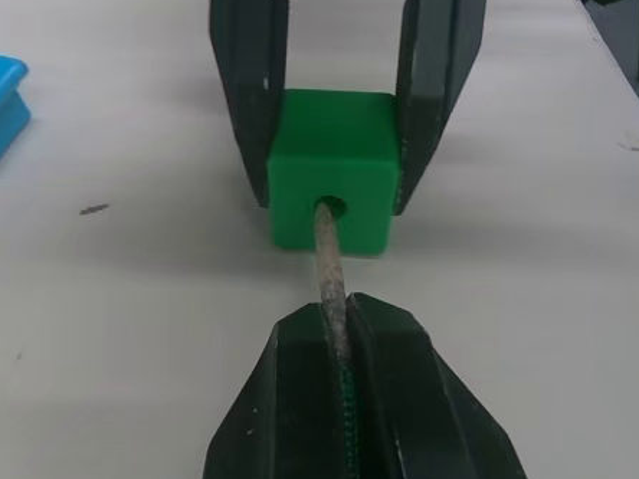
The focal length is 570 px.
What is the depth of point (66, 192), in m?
0.153
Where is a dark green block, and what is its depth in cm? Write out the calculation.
Position in the image: (334, 189)
Endpoints: (266, 169), (398, 176)
Apparent size = √((398 - 266)² + (176 - 169)²) = 132 px
Actual size ≈ 2.7 cm
Depth = focal length · actual size / apparent size = 570 · 2.7 / 132 = 11.7 cm
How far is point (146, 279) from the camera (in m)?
0.131
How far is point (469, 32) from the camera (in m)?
0.115
